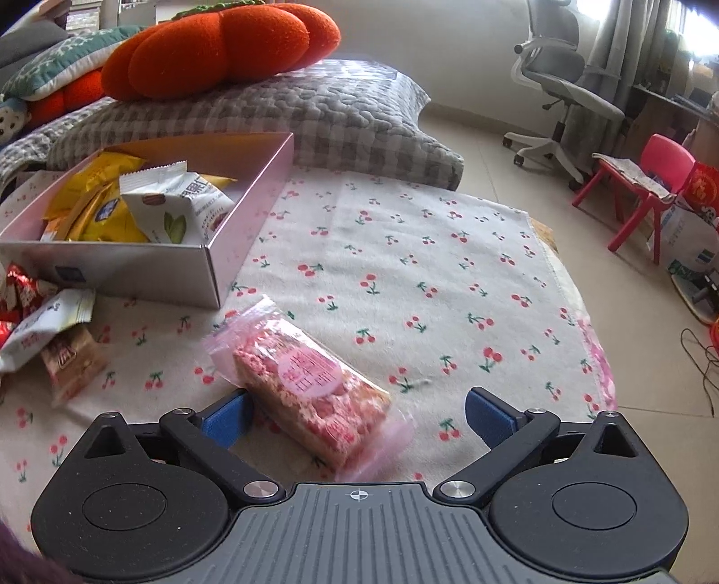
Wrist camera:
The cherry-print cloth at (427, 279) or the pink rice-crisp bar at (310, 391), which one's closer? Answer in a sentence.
Of the pink rice-crisp bar at (310, 391) and the cherry-print cloth at (427, 279), the lower depth value goes to the pink rice-crisp bar.
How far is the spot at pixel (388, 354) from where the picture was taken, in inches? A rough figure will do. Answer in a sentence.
The camera sees the spot at pixel (388, 354) at a depth of 7 inches.
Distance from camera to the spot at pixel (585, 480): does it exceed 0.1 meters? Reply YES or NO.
NO
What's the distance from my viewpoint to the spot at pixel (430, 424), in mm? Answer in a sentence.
In this image, the depth of the spot at pixel (430, 424) is roughly 154 millimeters.
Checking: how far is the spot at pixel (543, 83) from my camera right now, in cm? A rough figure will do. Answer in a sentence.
The depth of the spot at pixel (543, 83) is 111 centimeters.
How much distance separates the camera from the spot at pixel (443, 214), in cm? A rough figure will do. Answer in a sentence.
The z-distance from the camera to the spot at pixel (443, 214) is 29 centimeters.
